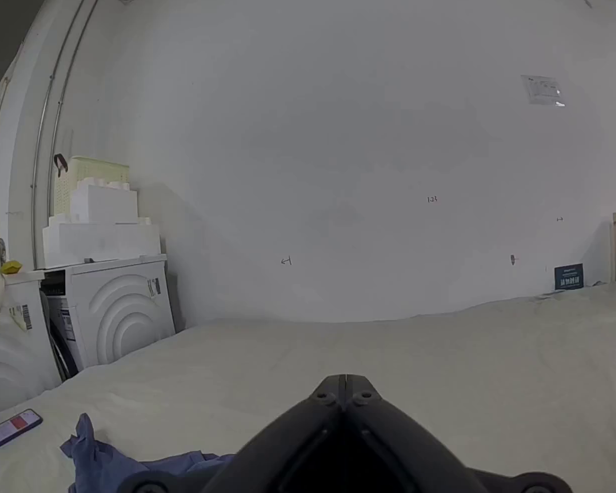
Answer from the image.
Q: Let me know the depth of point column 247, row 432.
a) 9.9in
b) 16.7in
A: b
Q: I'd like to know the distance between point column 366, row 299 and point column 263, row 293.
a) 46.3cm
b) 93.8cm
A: a
